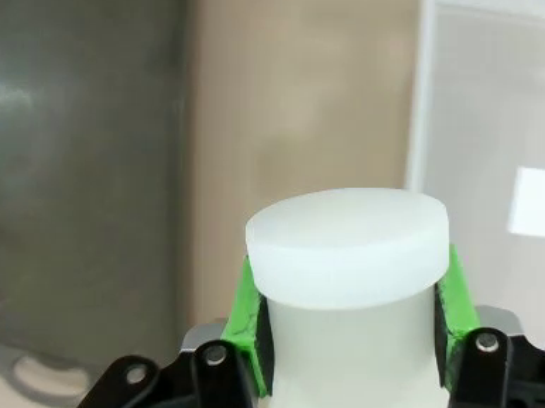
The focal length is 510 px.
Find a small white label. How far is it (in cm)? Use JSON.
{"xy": [537, 188], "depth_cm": 36.9}
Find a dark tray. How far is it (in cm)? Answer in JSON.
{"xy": [48, 133], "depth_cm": 36.1}
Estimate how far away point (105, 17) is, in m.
0.346
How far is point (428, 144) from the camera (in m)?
0.364
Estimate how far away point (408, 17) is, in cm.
35.1
